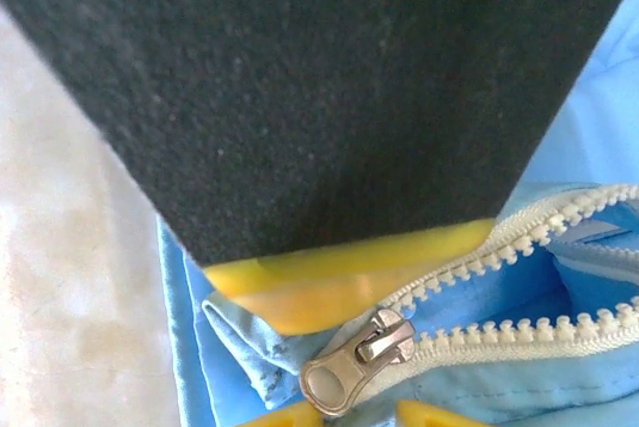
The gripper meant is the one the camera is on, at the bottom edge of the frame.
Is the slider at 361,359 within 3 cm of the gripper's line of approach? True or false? true
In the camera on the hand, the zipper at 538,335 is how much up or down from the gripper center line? About 2.0 cm up.
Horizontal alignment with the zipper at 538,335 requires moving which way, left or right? That's right.
